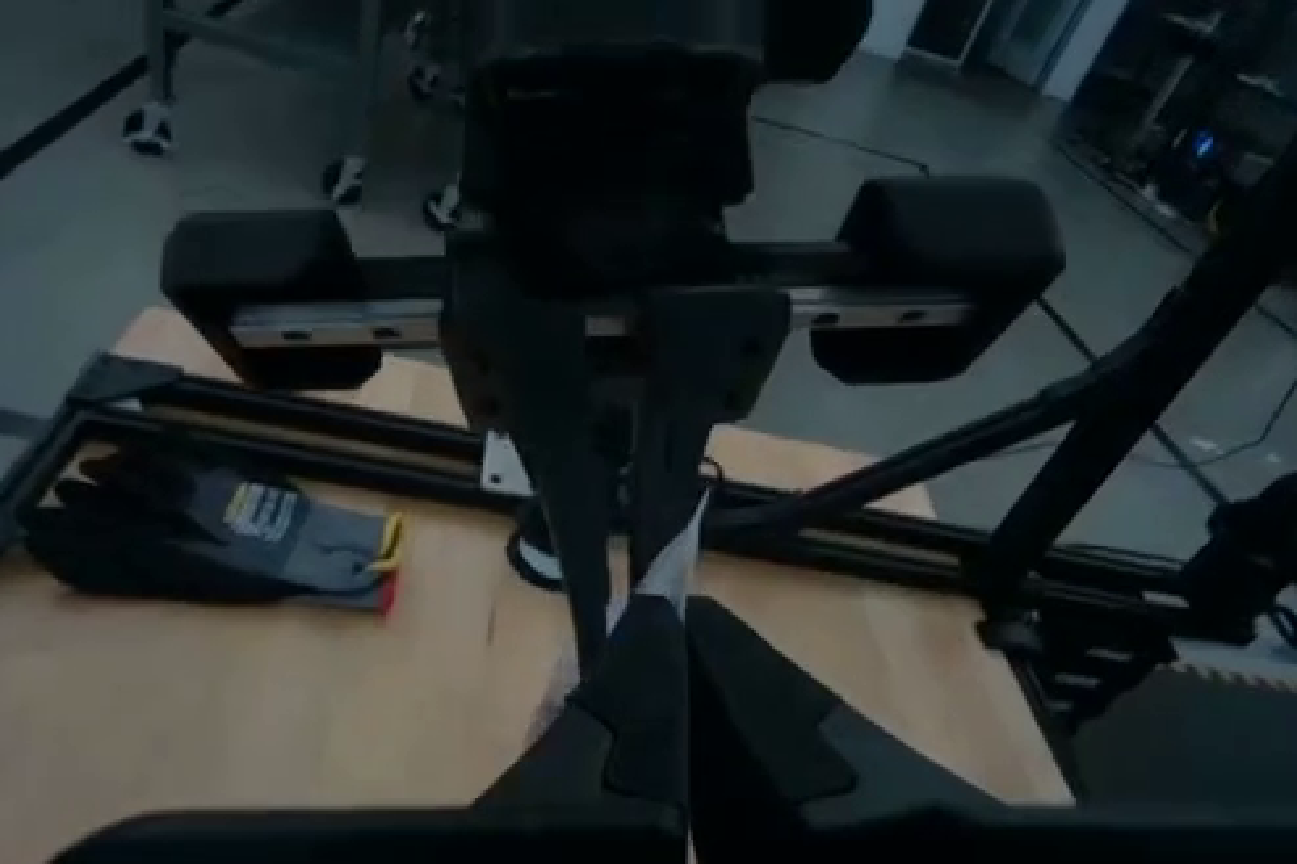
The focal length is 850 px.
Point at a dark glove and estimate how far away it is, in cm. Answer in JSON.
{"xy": [179, 529], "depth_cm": 53.9}
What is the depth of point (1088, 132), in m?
5.491
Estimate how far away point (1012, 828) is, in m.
0.036
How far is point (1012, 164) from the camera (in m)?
5.108
